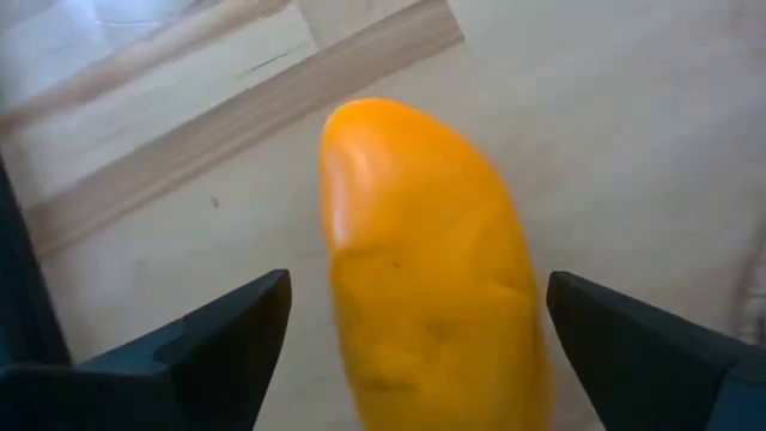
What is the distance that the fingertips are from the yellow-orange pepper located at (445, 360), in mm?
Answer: 21 millimeters, roughly.
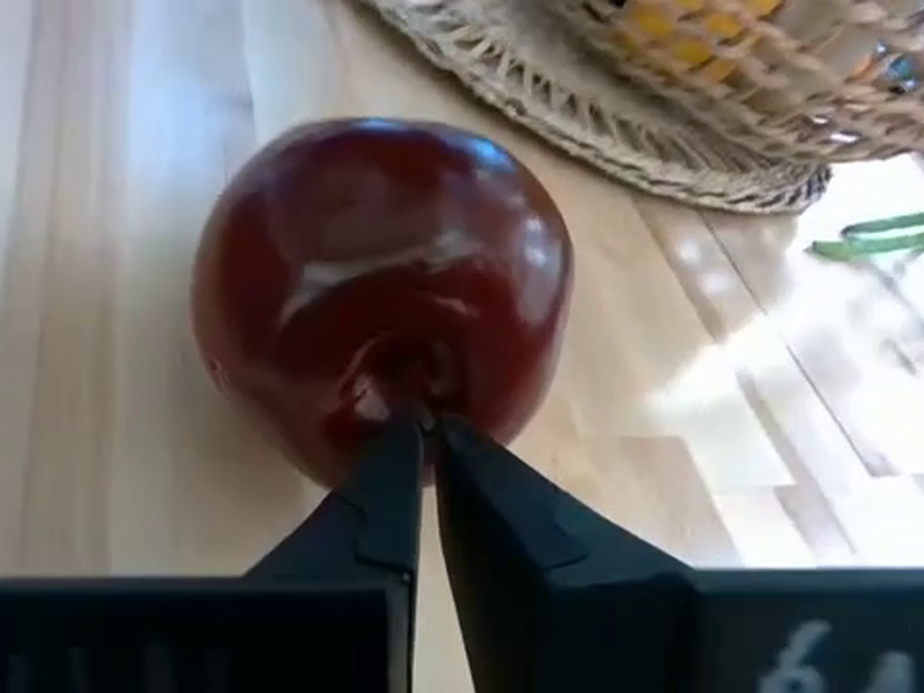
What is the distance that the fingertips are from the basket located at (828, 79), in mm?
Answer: 285 millimeters, roughly.
